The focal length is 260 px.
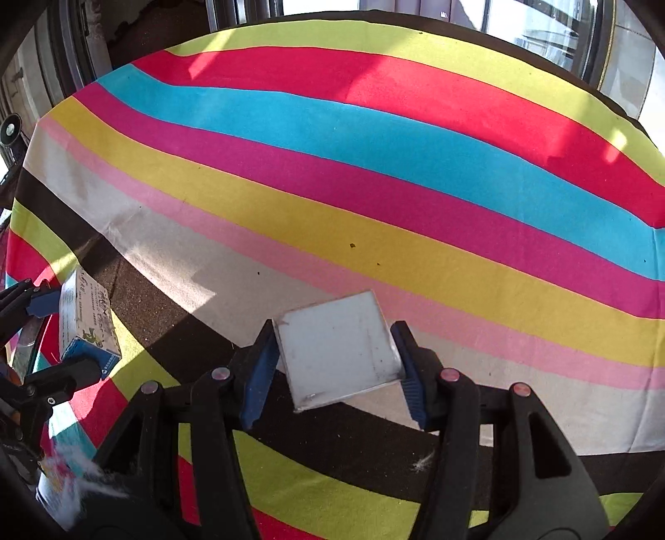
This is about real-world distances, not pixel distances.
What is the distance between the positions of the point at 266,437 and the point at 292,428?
16mm

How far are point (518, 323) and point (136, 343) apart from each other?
0.275m

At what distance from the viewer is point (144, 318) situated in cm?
14.8

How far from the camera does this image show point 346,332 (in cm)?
9.4

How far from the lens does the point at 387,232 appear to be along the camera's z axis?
0.187 m

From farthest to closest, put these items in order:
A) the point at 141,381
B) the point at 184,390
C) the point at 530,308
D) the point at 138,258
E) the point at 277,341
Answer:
the point at 138,258 → the point at 530,308 → the point at 141,381 → the point at 277,341 → the point at 184,390

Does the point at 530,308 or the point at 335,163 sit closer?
the point at 530,308

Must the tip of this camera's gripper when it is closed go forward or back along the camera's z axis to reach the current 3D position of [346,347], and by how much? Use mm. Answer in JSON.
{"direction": "back", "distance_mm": 39}

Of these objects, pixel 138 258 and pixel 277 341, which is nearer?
pixel 277 341

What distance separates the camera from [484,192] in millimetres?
182

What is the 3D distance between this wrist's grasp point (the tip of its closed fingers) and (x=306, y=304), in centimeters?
3.8

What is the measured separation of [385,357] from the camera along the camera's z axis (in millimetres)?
89

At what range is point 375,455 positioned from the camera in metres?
0.106

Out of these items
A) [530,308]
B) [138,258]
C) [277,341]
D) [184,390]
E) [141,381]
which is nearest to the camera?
[184,390]

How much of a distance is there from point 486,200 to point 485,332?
10.6 cm

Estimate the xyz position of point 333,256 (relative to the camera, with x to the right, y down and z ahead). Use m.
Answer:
(-0.003, 0.000, 0.180)

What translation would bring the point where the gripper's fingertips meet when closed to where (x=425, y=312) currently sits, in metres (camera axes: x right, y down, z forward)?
(0.055, -0.001, 0.025)

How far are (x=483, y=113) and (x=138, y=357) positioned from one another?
34.8cm

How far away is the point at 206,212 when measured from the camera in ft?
0.676

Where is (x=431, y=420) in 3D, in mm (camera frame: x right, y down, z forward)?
(27, 48, 61)

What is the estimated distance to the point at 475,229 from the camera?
0.176m

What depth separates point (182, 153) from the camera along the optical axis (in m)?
0.237

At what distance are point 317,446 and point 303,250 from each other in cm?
13.1

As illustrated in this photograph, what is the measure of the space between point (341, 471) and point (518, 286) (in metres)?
0.168

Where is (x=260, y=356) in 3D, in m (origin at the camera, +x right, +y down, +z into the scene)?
(-0.029, 0.037, 0.088)

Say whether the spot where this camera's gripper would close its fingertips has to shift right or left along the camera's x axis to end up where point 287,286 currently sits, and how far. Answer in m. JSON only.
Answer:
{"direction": "left", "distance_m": 0.035}

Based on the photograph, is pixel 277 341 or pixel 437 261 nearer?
pixel 277 341
